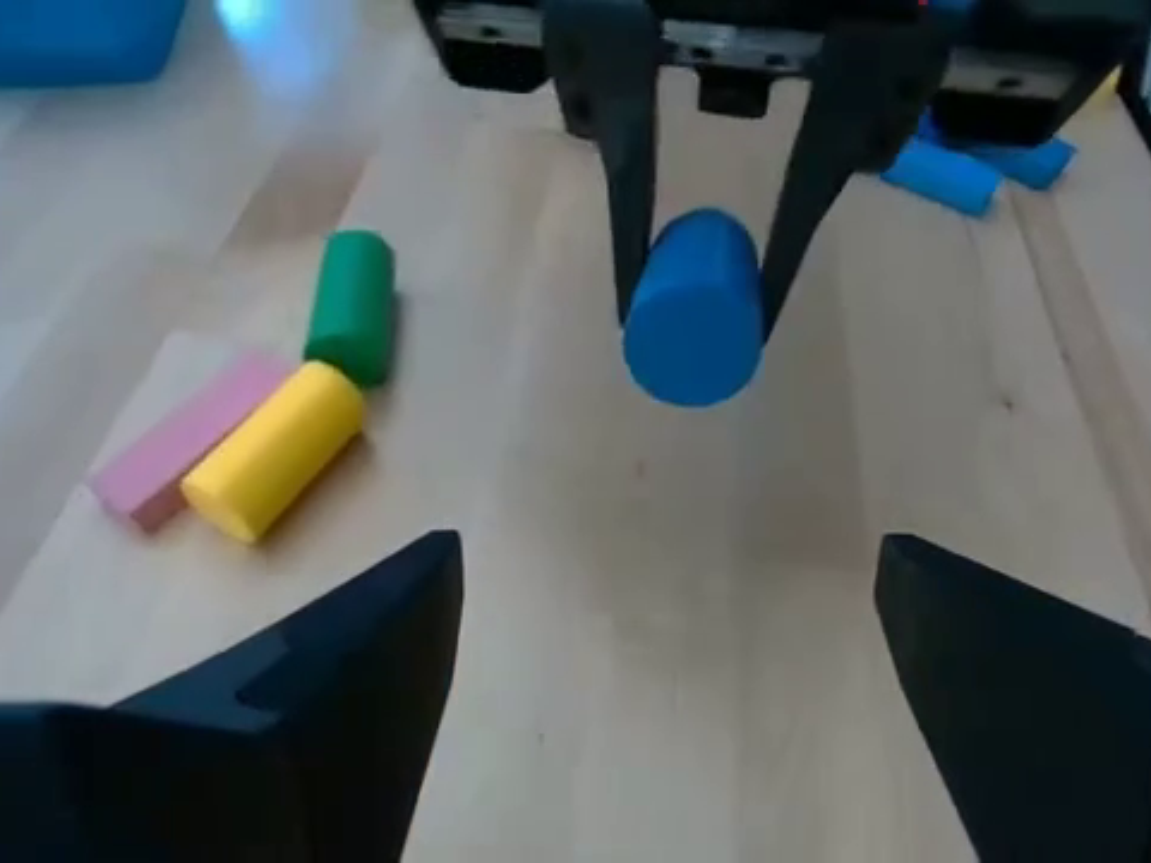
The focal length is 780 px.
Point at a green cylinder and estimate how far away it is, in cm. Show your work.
Pixel: (351, 327)
Edges: (315, 300), (393, 313)
Size in the image = √((393 − 315)² + (313 − 300)²) = 79 px
Actual size ≈ 2.9 cm
Distance = focal length × actual size ÷ size in the image = 780 × 2.9 ÷ 79 = 28.6 cm
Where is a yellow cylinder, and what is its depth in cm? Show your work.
Pixel: (255, 471)
Edges: (209, 520), (348, 381)
Size in the image = √((348 − 209)² + (520 − 381)²) = 197 px
Actual size ≈ 6.5 cm
Distance = focal length × actual size ÷ size in the image = 780 × 6.5 ÷ 197 = 25.7 cm
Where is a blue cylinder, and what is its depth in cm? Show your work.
Pixel: (694, 339)
Edges: (629, 308), (761, 308)
Size in the image = 761 − 629 = 132 px
Actual size ≈ 2.7 cm
Distance = focal length × actual size ÷ size in the image = 780 × 2.7 ÷ 132 = 16.0 cm
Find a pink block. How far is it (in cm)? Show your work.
Pixel: (133, 487)
Edges: (112, 512), (292, 368)
Size in the image = √((292 − 112)² + (512 − 368)²) = 231 px
Actual size ≈ 7.7 cm
Distance = focal length × actual size ÷ size in the image = 780 × 7.7 ÷ 231 = 26.0 cm
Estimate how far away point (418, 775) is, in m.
0.089
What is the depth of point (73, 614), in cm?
24.7
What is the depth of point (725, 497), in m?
0.284
